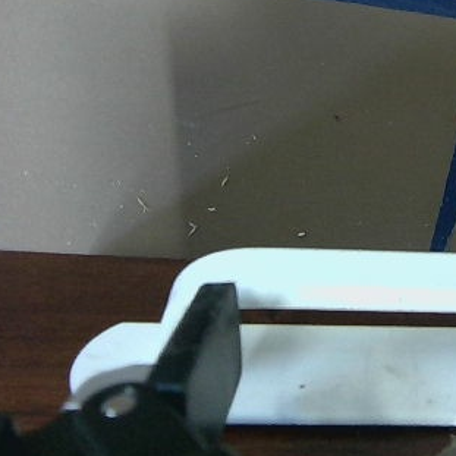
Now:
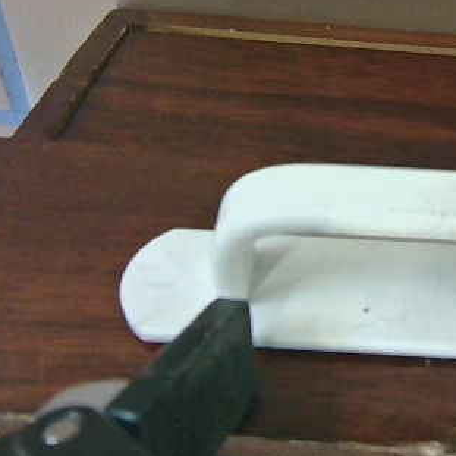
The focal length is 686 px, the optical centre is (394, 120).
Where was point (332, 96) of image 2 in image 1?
hidden
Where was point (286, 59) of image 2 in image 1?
hidden
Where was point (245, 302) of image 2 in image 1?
moved
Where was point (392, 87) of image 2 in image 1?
hidden
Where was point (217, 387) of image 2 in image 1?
on the gripper
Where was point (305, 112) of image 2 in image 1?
hidden
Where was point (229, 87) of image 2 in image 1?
hidden
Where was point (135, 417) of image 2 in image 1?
on the gripper
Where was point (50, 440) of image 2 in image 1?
on the gripper
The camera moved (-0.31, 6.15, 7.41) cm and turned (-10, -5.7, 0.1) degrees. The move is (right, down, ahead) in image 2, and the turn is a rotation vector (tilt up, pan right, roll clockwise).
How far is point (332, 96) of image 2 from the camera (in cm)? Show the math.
In image 1: hidden, so can't triangulate
Depth by eye ≈ 25.9 cm
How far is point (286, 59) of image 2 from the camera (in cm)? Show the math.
In image 1: hidden, so can't triangulate
Depth by eye ≈ 27.6 cm
